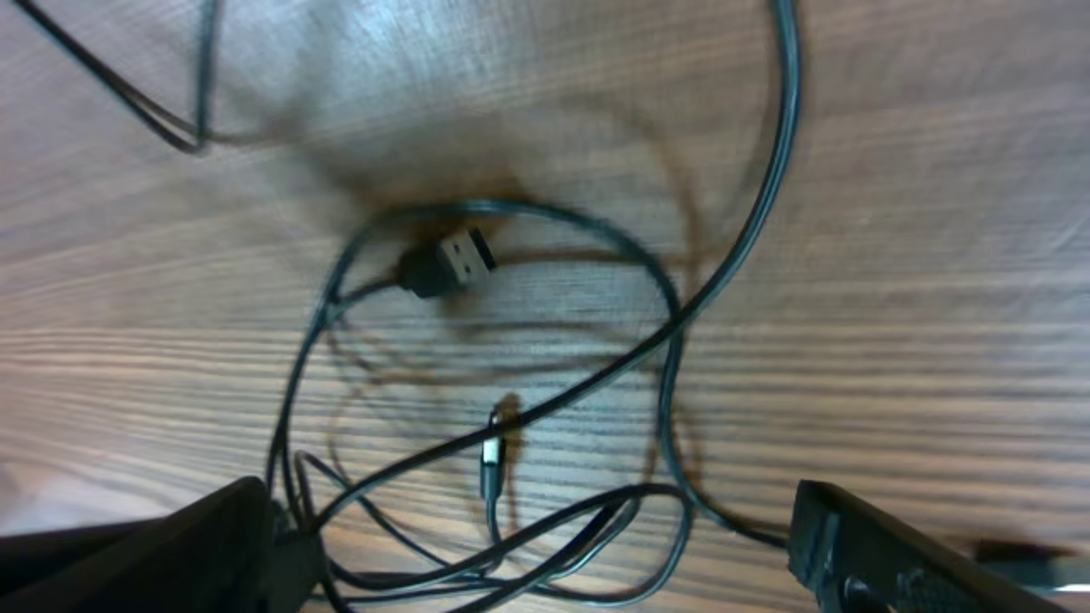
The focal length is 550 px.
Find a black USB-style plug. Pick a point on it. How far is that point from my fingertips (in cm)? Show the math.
Where the fingertips would meet: at (538, 507), depth ≈ 9.5 cm
Black USB-style plug: at (448, 264), depth ≈ 14.8 cm
Forward = object depth − fingertip depth = 14.8 − 9.5 = 5.3 cm
Right of the fingertips ≈ -2.4 cm
Down from the fingertips ≈ -4.6 cm
Distance = √(forward² + right² + down²) = √(5.3² + (-2.4)² + (-4.6)²) = 7.4 cm
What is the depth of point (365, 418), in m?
0.212
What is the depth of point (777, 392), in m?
0.142
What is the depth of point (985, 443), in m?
0.130
